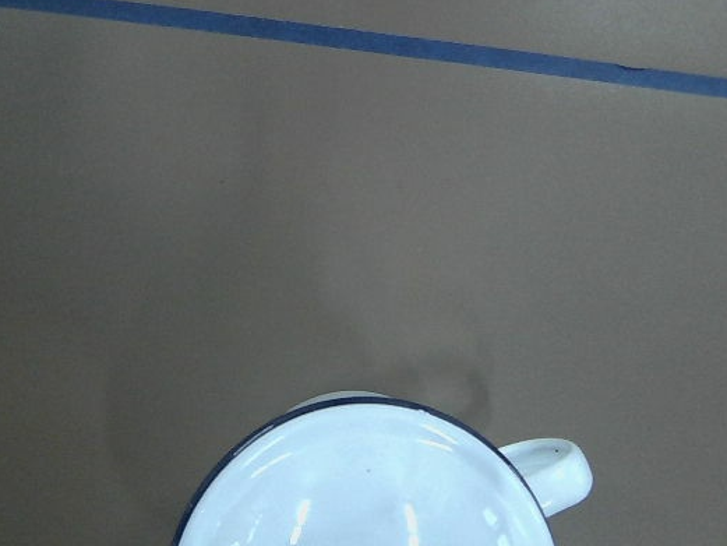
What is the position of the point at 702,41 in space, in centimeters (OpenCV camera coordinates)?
(16.1, -11.0, 30.9)

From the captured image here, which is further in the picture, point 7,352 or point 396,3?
point 396,3

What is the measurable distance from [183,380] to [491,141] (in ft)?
0.574

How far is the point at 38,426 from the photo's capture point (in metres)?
0.276

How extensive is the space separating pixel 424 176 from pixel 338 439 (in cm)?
14.4

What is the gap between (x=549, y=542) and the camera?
20.2 cm

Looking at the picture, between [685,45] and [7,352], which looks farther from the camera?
[685,45]

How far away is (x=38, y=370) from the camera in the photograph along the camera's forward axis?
0.279 metres

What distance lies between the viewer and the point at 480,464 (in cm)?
19.5

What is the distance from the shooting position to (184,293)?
0.937 feet

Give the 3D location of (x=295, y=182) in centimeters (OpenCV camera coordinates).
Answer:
(-3.1, -4.1, 29.3)

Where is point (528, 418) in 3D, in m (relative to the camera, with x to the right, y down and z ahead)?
(0.072, 0.064, 0.287)

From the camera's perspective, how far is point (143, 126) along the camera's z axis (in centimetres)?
29.2

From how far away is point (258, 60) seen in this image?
297mm

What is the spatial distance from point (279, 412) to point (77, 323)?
0.097 meters

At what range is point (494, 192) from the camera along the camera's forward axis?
297mm

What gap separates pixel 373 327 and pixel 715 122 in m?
0.187

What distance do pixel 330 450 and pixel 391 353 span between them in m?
0.100

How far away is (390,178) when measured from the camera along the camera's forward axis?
29.5 cm

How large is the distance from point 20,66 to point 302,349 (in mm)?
182
